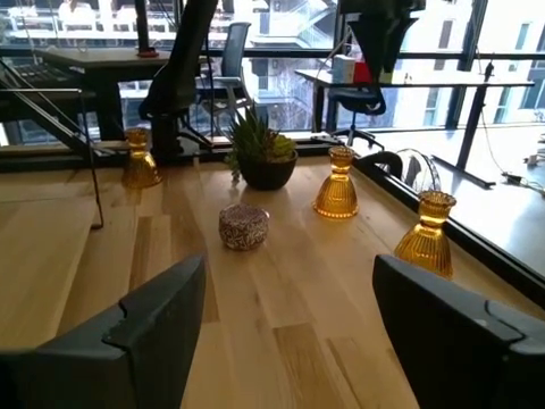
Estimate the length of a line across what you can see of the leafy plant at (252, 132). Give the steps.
Physical size: about 8.5 cm
Edges: (244, 112), (263, 161)
Size in the image = sqrt((263 - 244)^2 + (161 - 112)^2) = 53 px
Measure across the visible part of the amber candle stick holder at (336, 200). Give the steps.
Physical size: about 10.4 cm
Edges: (335, 147), (335, 217)
Size in the image = 217 - 147 = 70 px
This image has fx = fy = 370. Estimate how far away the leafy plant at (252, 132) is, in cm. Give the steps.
Depth = focal length * physical size / size in the image = 370 * 8.5 / 53 = 59.3 cm
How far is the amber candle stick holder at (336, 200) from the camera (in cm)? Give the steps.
Depth = focal length * physical size / size in the image = 370 * 10.4 / 70 = 55.0 cm
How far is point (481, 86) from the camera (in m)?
2.647
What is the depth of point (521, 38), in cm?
407.7
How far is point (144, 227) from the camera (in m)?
0.502
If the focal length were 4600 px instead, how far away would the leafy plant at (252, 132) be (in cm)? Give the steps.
Depth = focal length * physical size / size in the image = 4600 * 8.5 / 53 = 737.7 cm
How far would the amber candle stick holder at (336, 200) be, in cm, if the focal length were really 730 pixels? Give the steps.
Depth = focal length * physical size / size in the image = 730 * 10.4 / 70 = 108.5 cm
